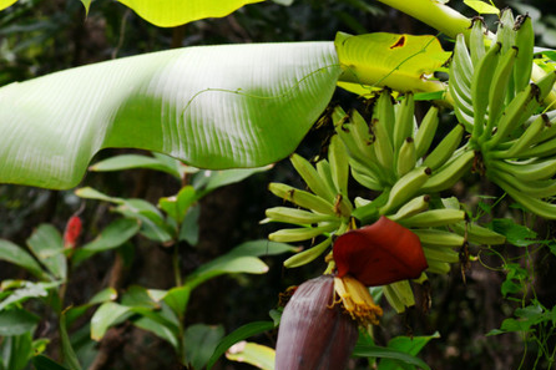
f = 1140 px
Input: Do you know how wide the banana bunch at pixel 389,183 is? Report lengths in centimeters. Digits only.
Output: 28
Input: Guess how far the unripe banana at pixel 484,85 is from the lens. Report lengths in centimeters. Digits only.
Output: 148
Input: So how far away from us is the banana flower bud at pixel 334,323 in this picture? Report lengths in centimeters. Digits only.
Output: 137
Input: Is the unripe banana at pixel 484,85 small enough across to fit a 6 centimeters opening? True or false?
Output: True.
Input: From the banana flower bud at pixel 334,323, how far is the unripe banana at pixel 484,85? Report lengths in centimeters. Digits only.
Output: 37
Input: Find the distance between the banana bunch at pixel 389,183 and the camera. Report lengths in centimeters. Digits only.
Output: 156
